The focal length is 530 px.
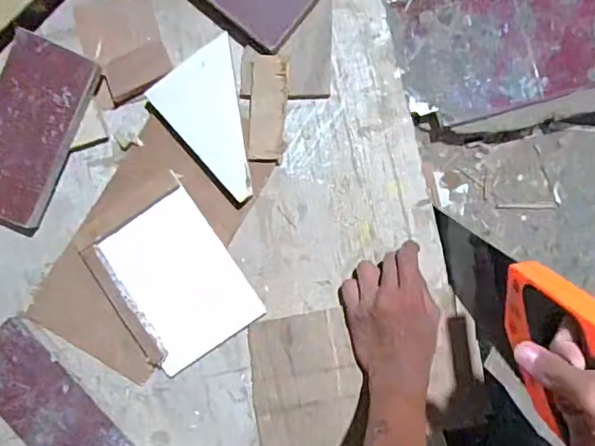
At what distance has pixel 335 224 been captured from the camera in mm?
577

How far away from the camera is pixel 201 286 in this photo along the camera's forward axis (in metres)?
0.578

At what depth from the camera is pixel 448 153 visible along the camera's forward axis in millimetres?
1254

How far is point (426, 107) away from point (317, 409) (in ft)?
2.671

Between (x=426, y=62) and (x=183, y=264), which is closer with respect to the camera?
(x=183, y=264)

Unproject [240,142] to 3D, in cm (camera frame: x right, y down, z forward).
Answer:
(-6.2, -8.6, 56.7)

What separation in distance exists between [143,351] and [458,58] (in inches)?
36.08

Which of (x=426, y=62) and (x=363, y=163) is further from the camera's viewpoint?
(x=426, y=62)

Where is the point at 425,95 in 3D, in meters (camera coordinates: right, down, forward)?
(0.287, -0.285, 1.173)

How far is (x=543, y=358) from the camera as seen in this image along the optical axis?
354mm

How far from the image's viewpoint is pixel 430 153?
125.3 centimetres

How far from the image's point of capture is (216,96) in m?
0.564

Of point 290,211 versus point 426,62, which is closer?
point 290,211

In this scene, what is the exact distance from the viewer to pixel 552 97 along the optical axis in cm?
113.7

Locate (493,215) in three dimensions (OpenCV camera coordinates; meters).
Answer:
(0.469, -0.017, 1.255)

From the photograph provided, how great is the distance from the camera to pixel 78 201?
0.590 meters

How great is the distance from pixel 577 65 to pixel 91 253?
1059 mm

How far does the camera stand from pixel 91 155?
59.0cm

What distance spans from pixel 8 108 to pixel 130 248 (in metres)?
0.195

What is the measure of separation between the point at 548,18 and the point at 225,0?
0.858 meters

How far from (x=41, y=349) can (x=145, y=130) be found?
26.8cm
